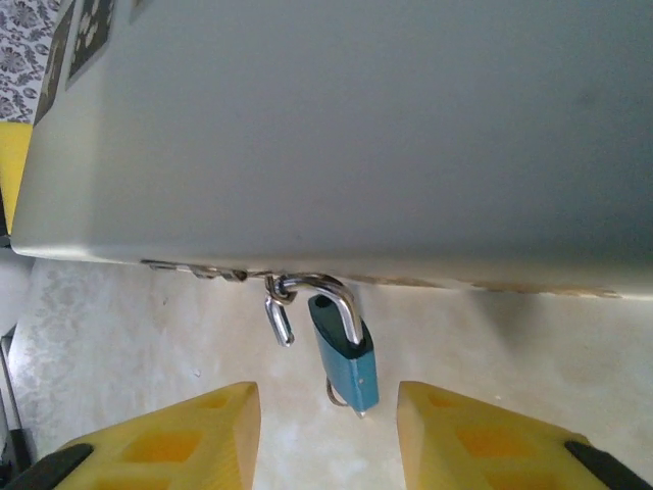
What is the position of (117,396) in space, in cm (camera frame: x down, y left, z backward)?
(9.4, 13.3, -25.4)

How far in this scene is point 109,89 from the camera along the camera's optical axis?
0.089 m

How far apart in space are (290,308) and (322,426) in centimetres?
4.5

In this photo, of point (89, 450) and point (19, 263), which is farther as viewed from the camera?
point (19, 263)

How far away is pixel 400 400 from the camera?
0.298ft

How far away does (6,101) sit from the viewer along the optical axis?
1.681 feet

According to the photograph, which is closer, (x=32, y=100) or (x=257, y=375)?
(x=257, y=375)

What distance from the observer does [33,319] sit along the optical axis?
45.3 centimetres

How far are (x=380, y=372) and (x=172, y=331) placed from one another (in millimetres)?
139

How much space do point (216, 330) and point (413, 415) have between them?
132 millimetres

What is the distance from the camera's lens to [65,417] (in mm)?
315

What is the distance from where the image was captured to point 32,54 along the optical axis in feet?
1.704

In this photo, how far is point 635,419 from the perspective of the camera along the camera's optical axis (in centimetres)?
8.1

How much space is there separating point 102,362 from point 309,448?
211 millimetres

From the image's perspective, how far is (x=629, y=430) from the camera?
81mm

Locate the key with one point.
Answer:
[334,392]

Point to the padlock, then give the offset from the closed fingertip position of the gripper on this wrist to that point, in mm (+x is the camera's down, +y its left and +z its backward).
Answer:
[346,353], offset (-11, -4, -1)

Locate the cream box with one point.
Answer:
(337, 123)

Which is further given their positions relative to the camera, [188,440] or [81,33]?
[81,33]

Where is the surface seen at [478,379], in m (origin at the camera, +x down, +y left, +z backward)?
(0.034, -0.039, -0.103)
